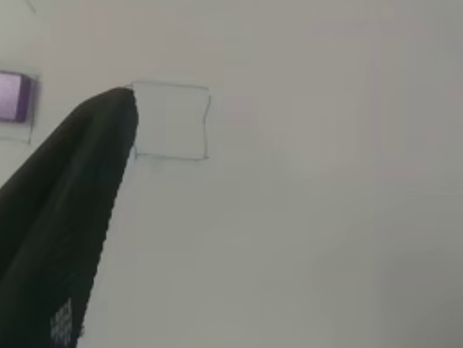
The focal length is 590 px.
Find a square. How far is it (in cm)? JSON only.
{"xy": [172, 103], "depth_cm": 37.7}
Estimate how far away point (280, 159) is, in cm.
38.1
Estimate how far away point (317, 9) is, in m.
0.39
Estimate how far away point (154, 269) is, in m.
0.37
